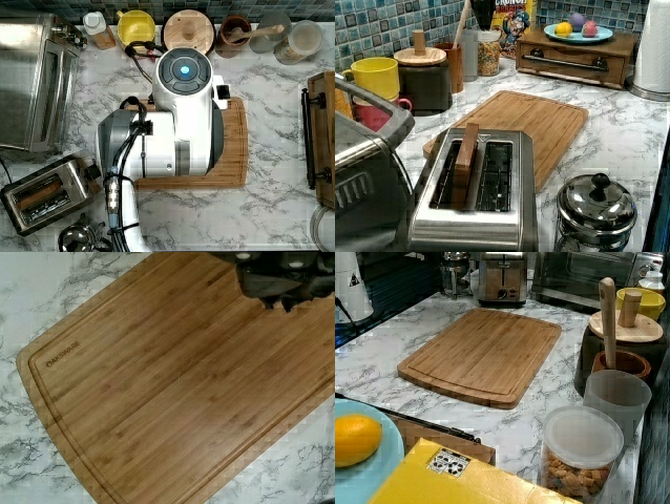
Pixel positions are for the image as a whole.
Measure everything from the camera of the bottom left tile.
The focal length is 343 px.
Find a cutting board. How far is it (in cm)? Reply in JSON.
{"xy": [199, 387], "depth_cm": 43.0}
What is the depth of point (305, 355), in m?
0.44
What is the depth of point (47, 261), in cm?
47.1
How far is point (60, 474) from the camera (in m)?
0.42
